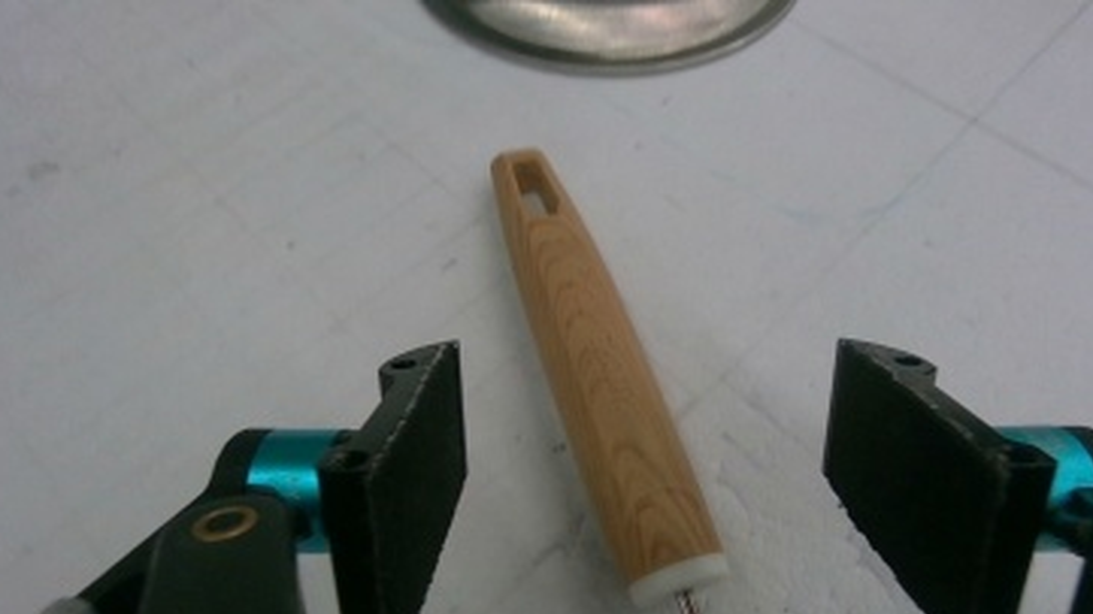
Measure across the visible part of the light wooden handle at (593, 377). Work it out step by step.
True span: about 2.1 cm
Edge pixels: (553, 393), (646, 356)
Span in the image = sqrt((646 - 553)^2 + (393 - 356)^2) = 100 px
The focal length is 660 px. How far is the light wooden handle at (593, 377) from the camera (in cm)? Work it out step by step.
Depth = focal length * true span / span in the image = 660 * 2.1 / 100 = 13.9 cm
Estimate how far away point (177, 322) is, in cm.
16.7
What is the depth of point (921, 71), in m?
0.21
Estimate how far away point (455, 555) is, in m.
0.14
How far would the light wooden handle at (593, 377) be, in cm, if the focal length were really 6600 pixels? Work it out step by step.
Depth = focal length * true span / span in the image = 6600 * 2.1 / 100 = 138.6 cm
